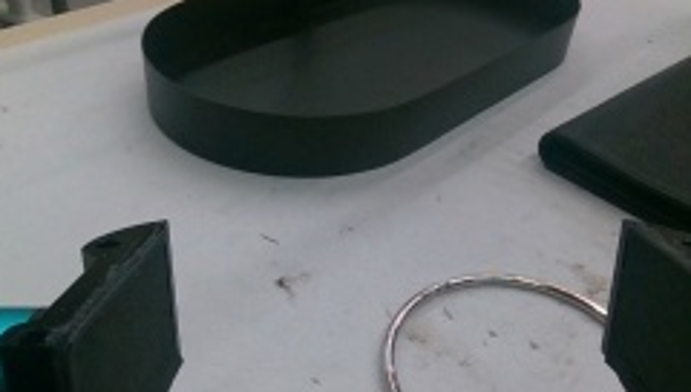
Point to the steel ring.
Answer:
(473, 370)

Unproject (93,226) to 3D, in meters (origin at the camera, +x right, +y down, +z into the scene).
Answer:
(-0.097, 0.012, 0.240)

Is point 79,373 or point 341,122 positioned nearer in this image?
point 79,373

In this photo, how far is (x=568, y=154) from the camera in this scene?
0.943 feet

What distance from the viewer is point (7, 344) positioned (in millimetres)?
66

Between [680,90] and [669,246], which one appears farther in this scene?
[680,90]

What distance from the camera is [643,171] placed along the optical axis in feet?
0.889

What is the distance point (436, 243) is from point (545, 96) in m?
0.157

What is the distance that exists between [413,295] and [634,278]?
0.127m

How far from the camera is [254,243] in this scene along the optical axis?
238 mm

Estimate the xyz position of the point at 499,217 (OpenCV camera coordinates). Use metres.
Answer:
(0.065, 0.009, 0.264)

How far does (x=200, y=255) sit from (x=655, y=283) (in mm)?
171

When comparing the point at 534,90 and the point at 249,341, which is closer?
the point at 249,341

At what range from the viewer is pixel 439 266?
236mm

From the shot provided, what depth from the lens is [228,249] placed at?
0.768ft

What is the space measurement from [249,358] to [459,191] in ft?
0.421

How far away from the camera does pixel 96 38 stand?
0.380m

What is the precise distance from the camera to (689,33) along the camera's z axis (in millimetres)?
465
